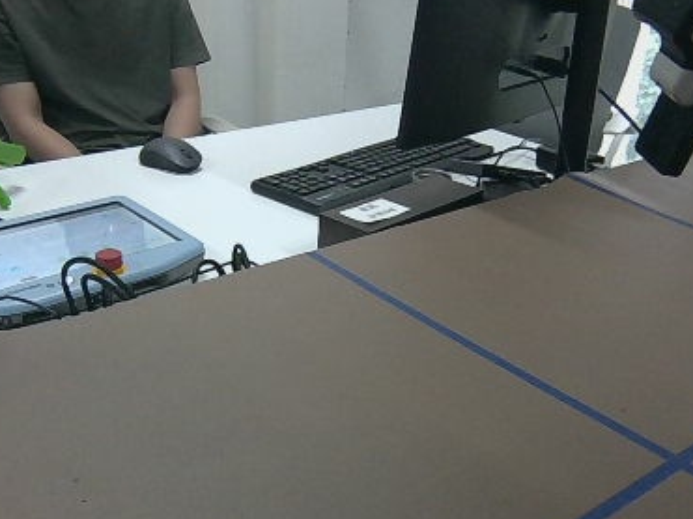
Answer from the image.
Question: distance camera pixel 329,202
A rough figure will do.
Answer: Along the camera's viewing axis, pixel 329,202 is 1.22 metres out.

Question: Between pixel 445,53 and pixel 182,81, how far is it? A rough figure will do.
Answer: The straight-line distance between pixel 182,81 and pixel 445,53 is 1.01 metres.

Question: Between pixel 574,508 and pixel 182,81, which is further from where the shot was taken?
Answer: Out of pixel 182,81 and pixel 574,508, the one further from the camera is pixel 182,81.

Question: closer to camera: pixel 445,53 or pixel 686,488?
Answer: Between pixel 445,53 and pixel 686,488, the lens is nearest to pixel 686,488.

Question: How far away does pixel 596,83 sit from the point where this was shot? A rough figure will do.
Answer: Pixel 596,83 sits 1.17 metres from the camera.

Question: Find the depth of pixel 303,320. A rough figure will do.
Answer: Pixel 303,320 appears at a camera distance of 0.71 metres.

